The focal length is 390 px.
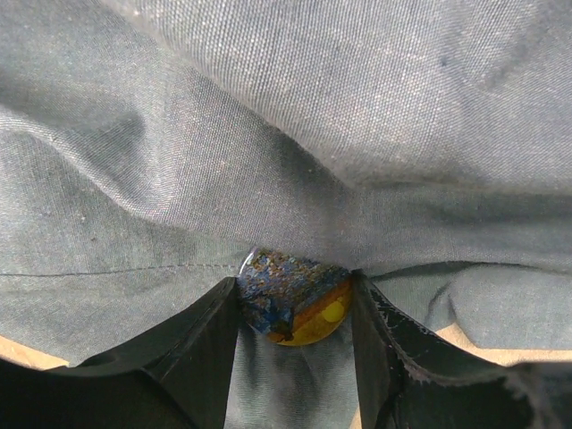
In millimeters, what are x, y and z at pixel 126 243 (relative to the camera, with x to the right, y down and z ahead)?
(-50, 9, 126)

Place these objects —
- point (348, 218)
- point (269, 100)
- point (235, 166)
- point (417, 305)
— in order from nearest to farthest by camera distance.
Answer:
point (269, 100) < point (235, 166) < point (348, 218) < point (417, 305)

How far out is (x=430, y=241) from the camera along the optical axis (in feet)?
0.36

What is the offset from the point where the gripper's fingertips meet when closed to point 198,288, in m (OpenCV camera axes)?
(-0.038, 0.002, 0.002)

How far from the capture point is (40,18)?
0.09 m

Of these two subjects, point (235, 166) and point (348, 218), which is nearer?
point (235, 166)

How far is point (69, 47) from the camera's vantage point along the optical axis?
0.10 meters

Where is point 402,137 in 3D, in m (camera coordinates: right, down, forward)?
(0.020, -0.013, 0.064)

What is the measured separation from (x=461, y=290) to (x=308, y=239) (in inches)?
2.75

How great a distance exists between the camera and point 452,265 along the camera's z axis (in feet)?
0.44

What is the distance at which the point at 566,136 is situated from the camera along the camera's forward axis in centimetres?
7.2

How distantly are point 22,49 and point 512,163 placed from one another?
0.12m

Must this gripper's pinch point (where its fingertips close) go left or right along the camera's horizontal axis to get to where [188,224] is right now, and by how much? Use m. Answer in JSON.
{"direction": "left", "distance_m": 0.028}

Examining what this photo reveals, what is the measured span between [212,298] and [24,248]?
56mm

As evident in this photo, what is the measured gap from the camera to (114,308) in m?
0.14

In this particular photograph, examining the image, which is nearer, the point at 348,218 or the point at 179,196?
the point at 179,196

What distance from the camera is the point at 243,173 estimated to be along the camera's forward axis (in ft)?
0.30

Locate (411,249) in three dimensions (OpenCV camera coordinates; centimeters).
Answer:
(3.7, 1.0, 11.0)

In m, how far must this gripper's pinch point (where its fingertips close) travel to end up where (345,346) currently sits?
0.03

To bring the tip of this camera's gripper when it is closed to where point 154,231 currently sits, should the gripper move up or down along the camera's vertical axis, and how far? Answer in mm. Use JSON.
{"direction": "up", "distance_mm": 21}

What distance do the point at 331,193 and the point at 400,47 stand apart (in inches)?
2.08

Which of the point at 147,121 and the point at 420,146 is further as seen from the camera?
the point at 147,121

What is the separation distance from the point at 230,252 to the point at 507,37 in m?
0.11

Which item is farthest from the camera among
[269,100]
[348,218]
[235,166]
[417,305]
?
[417,305]

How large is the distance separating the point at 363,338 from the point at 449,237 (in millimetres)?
44

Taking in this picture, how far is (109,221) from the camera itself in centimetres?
11.9

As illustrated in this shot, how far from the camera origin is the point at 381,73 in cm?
6.1
